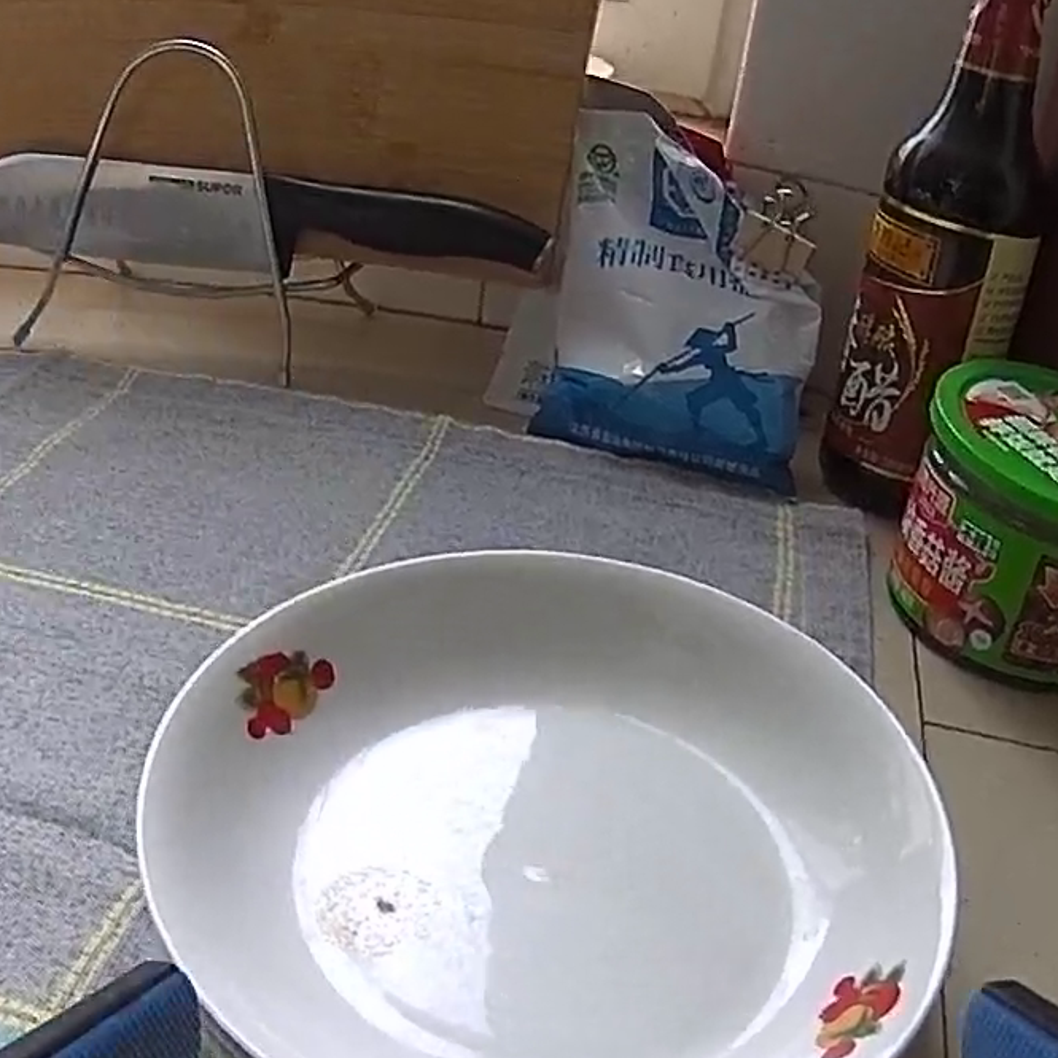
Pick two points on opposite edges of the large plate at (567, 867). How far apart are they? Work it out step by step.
Real size ≈ 17.5 cm
Opposite edges: (139, 843), (955, 886)
Size in the image = √((955 − 139)² + (886 − 843)²) = 817 px
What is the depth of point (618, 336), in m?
0.473
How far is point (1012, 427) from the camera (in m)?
0.386
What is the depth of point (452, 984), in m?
0.260
